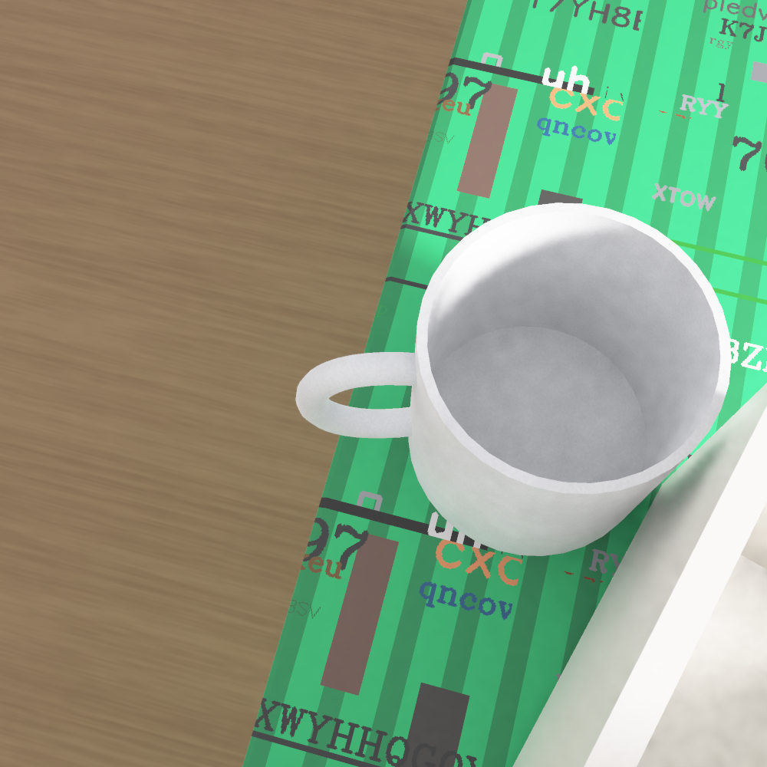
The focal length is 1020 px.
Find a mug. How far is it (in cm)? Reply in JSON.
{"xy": [546, 376], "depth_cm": 37.3}
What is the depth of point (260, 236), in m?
1.14
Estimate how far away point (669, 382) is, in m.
0.33
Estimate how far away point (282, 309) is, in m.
1.11
